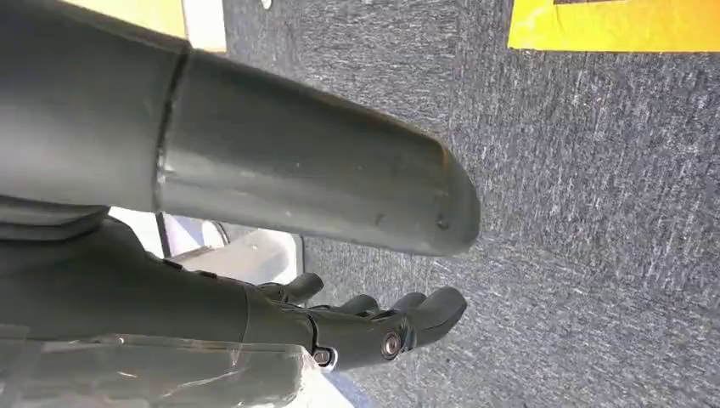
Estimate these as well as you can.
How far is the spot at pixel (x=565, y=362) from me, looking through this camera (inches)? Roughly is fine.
26 inches
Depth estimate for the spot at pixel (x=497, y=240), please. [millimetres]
697 millimetres
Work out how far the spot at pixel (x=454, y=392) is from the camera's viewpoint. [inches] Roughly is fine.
35 inches
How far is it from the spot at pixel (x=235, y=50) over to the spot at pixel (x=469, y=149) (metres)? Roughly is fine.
0.97 metres
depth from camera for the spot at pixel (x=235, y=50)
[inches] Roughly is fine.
50 inches
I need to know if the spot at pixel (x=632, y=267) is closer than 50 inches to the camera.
Yep
